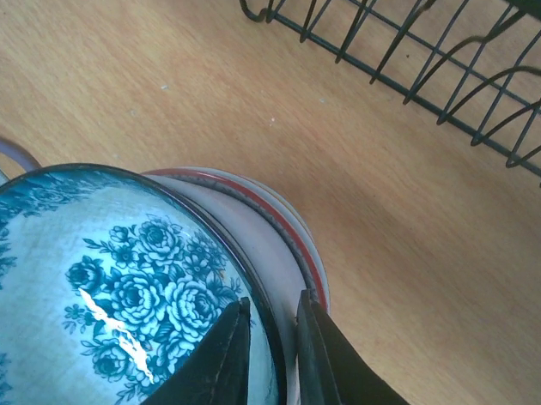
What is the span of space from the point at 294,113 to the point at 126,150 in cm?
12.3

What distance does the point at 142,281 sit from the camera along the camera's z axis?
15.0 cm

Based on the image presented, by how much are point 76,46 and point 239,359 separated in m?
0.263

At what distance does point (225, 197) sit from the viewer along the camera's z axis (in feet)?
0.416

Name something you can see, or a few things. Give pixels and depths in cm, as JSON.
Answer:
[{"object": "blue-and-white patterned bowl", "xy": [126, 279], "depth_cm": 14.9}]

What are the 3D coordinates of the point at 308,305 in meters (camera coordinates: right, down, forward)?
(0.010, 0.026, 0.086)

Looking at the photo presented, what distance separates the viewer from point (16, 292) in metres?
0.130

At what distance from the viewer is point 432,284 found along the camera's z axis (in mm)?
235

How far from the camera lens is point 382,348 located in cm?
23.3

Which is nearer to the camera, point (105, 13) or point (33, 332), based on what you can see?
point (33, 332)

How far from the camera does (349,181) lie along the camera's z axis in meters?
0.239

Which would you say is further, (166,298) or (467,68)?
(467,68)

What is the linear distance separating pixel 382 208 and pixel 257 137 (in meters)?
0.102

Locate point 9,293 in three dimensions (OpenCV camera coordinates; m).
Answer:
(-0.100, 0.035, 0.129)

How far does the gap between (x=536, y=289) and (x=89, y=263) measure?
0.281m

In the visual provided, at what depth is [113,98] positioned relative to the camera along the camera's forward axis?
0.242 m

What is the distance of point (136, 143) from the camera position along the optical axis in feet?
0.788
